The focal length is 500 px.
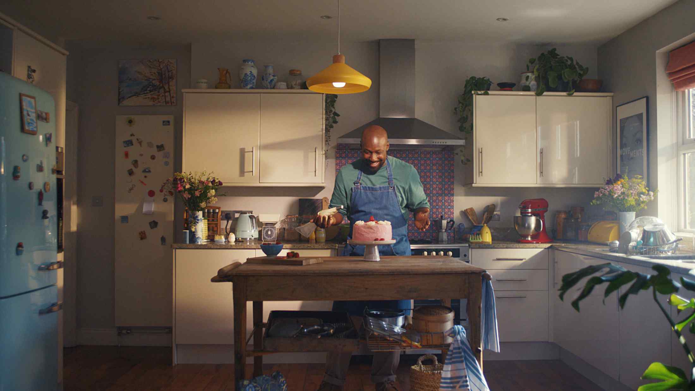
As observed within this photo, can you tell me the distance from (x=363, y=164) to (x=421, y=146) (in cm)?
139

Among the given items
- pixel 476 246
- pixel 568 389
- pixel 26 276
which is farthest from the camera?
pixel 476 246

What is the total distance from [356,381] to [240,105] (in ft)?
7.73

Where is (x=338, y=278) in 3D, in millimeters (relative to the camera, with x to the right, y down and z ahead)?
(-38, 360, 2180)

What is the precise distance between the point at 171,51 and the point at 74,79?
2.96ft

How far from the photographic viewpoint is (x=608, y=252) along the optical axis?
328 cm

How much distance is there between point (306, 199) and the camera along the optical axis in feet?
14.6

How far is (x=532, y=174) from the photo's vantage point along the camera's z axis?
423cm

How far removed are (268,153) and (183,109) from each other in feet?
2.94

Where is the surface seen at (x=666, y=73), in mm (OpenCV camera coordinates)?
(2316, -887, 3664)

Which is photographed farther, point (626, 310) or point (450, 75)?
point (450, 75)

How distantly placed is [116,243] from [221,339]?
53.6 inches

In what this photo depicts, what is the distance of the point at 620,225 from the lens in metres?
3.68

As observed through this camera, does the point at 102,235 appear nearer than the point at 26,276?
No

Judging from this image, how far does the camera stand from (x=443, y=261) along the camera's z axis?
2.49 metres

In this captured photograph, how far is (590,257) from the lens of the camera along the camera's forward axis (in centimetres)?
341

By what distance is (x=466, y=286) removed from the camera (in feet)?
7.23

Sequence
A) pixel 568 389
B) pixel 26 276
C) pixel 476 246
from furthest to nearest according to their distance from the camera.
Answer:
1. pixel 476 246
2. pixel 568 389
3. pixel 26 276

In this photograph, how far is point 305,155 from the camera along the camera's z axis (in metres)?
4.18

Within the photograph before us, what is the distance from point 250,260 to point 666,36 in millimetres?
3289

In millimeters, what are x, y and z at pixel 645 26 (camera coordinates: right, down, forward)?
(2270, -1291, 3842)

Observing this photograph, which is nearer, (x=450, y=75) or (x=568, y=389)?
(x=568, y=389)

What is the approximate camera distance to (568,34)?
168 inches
